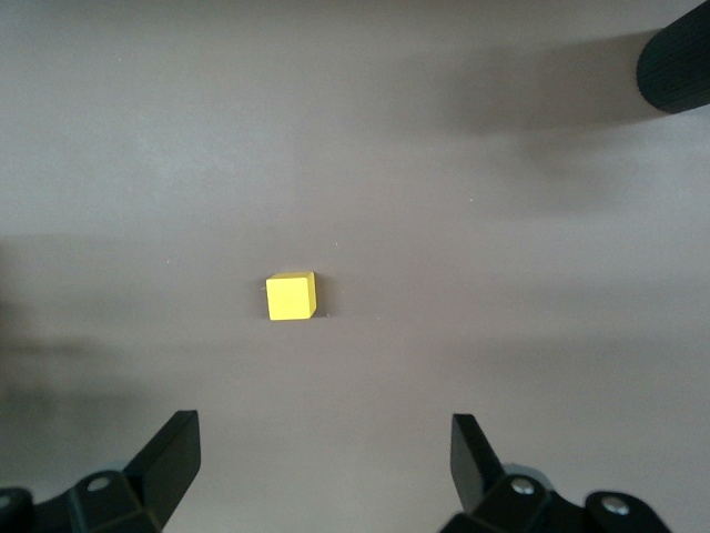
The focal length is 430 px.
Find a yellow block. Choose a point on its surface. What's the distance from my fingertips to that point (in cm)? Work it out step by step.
Where the fingertips would meet: pixel (329, 424), depth ~ 16.4 cm
Yellow block: pixel (290, 289), depth ~ 49.9 cm
Forward = object depth - fingertip depth = 49.9 - 16.4 = 33.5 cm
Right of the fingertips ~ -6.8 cm
Down from the fingertips ~ -3.5 cm
Straight-line distance = sqrt(forward**2 + right**2 + down**2) = sqrt(33.5**2 + (-6.8)**2 + (-3.5)**2) = 34.4 cm
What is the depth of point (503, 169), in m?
0.515
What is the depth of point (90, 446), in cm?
61.0
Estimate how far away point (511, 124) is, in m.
0.507
